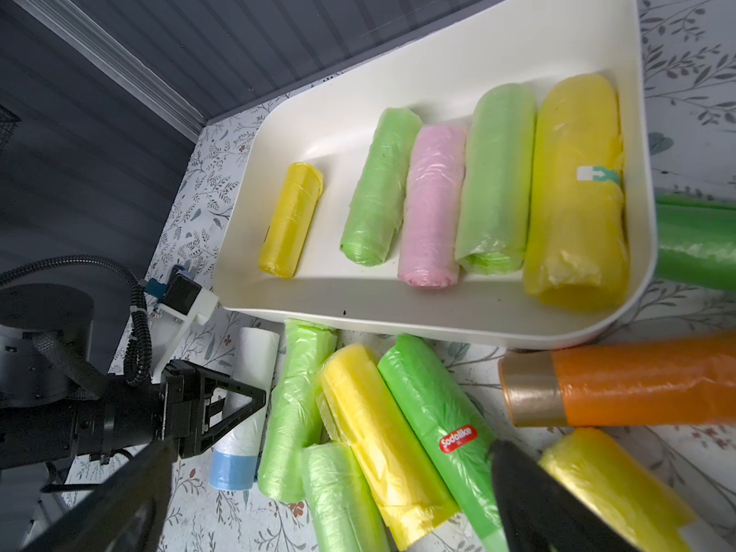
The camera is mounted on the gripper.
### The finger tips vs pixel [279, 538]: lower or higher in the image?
Higher

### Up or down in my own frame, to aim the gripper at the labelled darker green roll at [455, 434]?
Down

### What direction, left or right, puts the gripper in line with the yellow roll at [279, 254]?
Left

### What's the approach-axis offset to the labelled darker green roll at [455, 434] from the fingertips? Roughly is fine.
Around 8 centimetres

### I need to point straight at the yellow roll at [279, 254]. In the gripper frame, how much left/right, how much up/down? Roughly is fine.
6 centimetres left; 5 centimetres down

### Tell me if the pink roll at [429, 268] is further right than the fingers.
Yes

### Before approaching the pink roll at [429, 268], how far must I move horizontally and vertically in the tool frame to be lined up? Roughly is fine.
7 centimetres right; 2 centimetres down

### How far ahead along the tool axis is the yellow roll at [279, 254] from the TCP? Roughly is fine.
Around 27 centimetres

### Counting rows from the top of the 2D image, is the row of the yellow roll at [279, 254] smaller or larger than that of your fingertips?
Smaller

